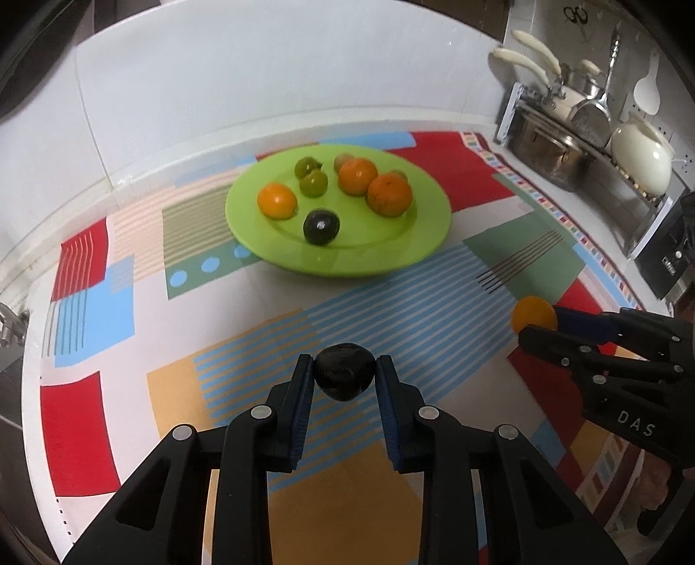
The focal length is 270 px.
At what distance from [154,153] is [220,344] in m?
0.25

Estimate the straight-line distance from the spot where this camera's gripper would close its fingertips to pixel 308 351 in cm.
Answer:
4.3

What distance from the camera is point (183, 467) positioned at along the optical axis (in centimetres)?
4.8

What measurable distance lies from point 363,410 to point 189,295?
0.506 ft

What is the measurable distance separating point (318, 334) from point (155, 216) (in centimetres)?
23.2

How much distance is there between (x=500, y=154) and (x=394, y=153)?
0.27 meters

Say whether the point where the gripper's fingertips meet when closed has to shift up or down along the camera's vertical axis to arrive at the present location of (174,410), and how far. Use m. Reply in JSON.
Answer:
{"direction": "down", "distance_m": 0.039}

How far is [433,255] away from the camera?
0.23 m

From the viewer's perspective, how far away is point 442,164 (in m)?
0.34

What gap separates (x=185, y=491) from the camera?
4.3 cm

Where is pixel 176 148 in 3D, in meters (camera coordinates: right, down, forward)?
(-0.198, -0.173, 0.234)

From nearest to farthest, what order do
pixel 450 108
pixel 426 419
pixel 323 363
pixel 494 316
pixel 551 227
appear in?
pixel 426 419, pixel 323 363, pixel 494 316, pixel 551 227, pixel 450 108

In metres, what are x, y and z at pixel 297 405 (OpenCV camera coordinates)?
(-0.015, 0.036, 0.080)

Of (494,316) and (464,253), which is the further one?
(464,253)

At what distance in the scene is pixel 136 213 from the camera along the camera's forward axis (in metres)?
0.23

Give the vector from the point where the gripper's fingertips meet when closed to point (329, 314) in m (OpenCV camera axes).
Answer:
(-0.011, -0.021, 0.054)

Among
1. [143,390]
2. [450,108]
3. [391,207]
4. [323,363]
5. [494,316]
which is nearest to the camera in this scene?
[323,363]

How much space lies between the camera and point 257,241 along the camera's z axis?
19.7cm

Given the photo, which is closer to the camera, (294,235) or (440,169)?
(294,235)

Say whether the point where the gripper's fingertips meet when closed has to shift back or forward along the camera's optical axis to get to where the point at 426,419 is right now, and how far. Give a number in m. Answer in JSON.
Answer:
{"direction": "back", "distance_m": 0.060}

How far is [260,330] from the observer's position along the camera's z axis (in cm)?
17.3

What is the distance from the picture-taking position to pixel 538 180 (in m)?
0.38

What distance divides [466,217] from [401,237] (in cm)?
10.4

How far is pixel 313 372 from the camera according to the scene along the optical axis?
10.9 cm

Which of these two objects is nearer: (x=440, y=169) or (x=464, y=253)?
(x=464, y=253)

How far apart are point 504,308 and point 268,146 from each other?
0.32 metres

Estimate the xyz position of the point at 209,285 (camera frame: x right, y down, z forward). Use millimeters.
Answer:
(-106, -7, 191)
